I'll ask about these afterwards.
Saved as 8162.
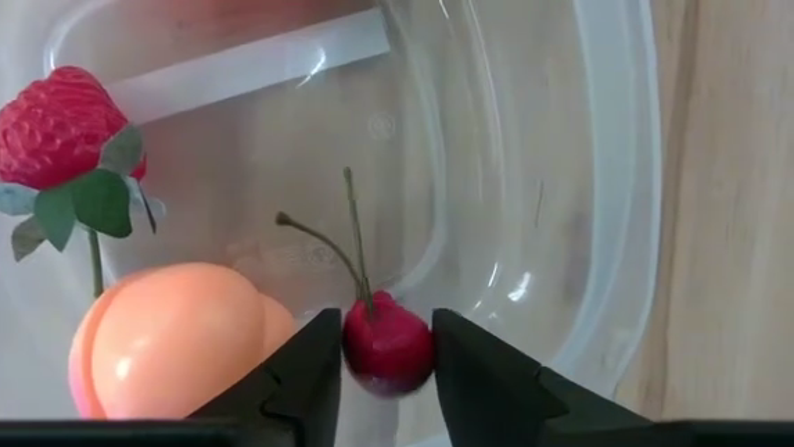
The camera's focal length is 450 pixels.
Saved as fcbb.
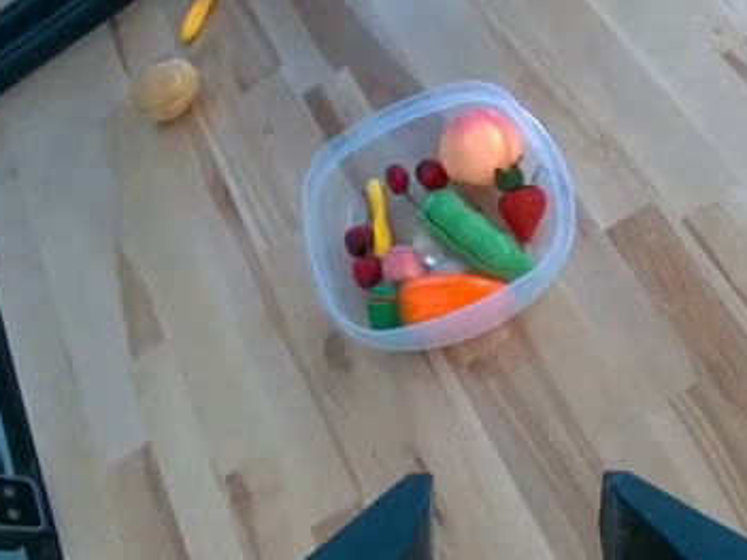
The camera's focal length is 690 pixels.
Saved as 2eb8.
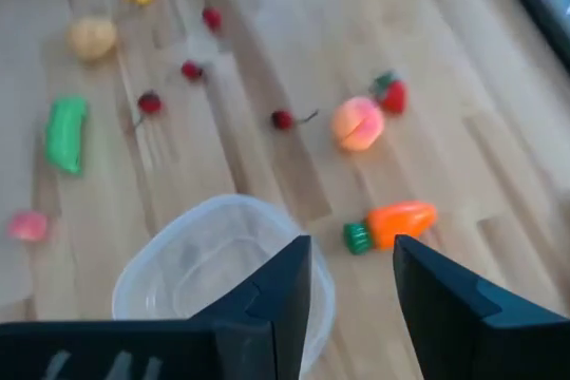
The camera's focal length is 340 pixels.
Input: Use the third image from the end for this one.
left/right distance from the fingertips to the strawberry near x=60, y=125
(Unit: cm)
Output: 7.2 centimetres left
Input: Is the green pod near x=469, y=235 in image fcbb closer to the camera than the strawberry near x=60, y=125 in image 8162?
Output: no
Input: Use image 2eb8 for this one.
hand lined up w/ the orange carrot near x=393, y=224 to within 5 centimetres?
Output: no
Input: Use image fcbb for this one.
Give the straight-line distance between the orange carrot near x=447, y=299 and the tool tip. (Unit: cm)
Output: 34.3 centimetres
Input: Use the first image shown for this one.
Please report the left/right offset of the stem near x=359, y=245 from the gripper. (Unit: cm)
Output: 0.9 centimetres left
